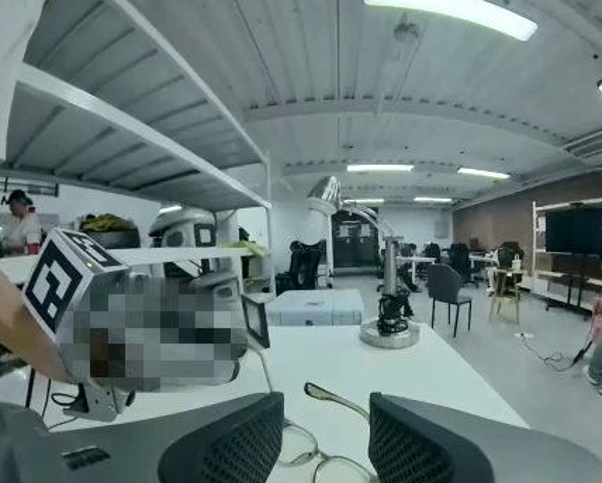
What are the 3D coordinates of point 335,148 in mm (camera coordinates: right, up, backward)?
(593, 1708, -3810)

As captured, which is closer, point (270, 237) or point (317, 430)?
point (317, 430)

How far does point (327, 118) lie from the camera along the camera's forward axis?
2.945 m

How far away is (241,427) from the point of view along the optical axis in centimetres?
6.4

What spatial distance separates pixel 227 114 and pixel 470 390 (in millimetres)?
1639

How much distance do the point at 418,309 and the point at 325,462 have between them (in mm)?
3475

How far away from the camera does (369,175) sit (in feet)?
14.705

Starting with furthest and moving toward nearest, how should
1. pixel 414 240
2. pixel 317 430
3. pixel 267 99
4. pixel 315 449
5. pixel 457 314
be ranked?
pixel 414 240 → pixel 267 99 → pixel 457 314 → pixel 317 430 → pixel 315 449

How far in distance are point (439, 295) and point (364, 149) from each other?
2.965 metres

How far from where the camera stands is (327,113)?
2532 millimetres

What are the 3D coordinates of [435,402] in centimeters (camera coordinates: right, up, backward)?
(19.3, -22.6, -21.2)

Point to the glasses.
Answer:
(327, 468)

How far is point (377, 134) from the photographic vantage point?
3271 mm

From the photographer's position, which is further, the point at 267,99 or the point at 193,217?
the point at 267,99

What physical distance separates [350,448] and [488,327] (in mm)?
2988

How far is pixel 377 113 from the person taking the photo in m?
2.378

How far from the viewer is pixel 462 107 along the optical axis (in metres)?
2.256

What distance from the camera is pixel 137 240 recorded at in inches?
35.89
